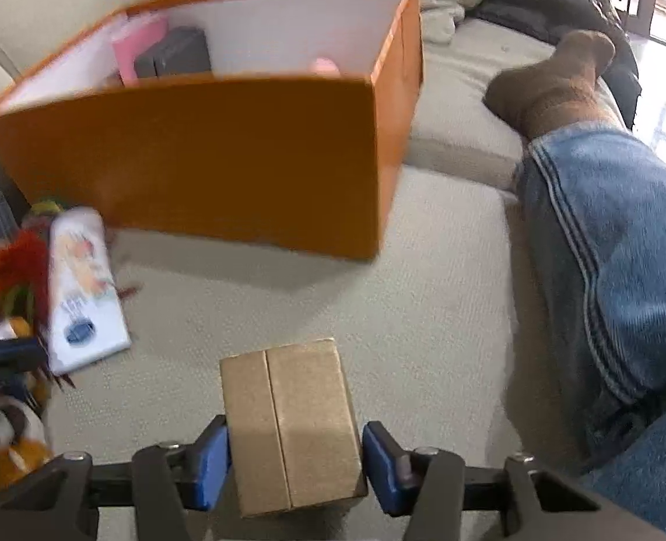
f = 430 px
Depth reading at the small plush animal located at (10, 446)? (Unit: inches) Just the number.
6.2

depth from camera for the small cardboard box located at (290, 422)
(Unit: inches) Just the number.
4.7

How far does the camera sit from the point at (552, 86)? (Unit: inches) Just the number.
13.4

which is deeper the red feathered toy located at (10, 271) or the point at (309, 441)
red feathered toy located at (10, 271)

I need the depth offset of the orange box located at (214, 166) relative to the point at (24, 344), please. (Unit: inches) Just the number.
2.6

